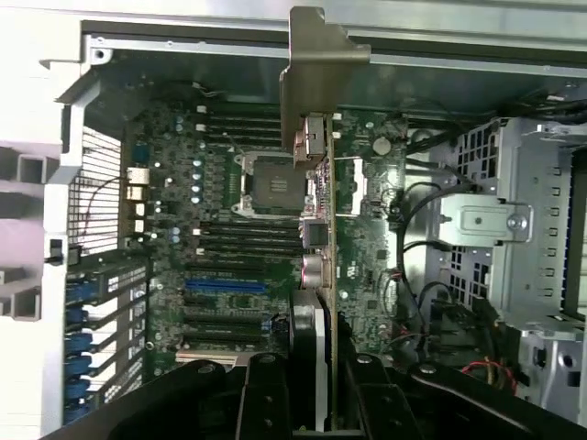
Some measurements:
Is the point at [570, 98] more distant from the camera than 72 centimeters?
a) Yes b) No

b

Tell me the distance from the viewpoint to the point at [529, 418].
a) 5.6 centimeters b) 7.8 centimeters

b

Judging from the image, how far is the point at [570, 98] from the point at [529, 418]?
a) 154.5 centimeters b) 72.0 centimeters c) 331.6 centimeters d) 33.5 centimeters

d

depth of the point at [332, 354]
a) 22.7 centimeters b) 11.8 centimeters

b

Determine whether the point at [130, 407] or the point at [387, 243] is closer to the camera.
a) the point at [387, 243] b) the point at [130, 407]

b

